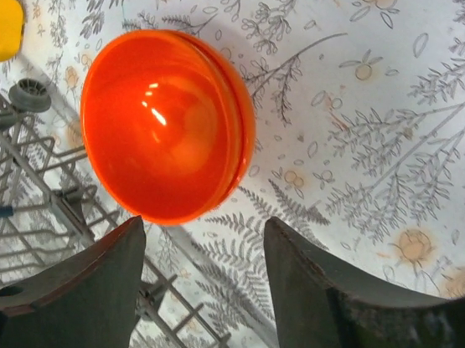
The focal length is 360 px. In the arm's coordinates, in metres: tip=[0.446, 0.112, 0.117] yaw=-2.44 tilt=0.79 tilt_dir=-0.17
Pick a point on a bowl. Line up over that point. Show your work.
Bowl: pixel (168, 130)
Going straight down, the gripper lands at: (298, 164)
Offset right in the image ≈ -0.080 m
Offset up in the image ≈ 0.022 m
Image right, in the arm's axes = (cos(yaw), sin(yaw)) = (cos(-2.44), sin(-2.44)) = (-0.764, -0.645)
Image up, in the arm's axes = (-sin(yaw), cos(yaw)) = (0.645, -0.764)
Move = offset right * image right + offset up * image up = -0.080 * (-0.764, -0.645) + 0.022 * (0.645, -0.764) = (0.075, 0.035) m
Target = tip + move = (0.446, 0.112) + (0.075, 0.035) = (0.521, 0.147) m
Length of the move = sqrt(0.075^2 + 0.035^2) = 0.083 m
Lined up to begin with (within 0.02 m)? 0.083 >= 0.02, so no
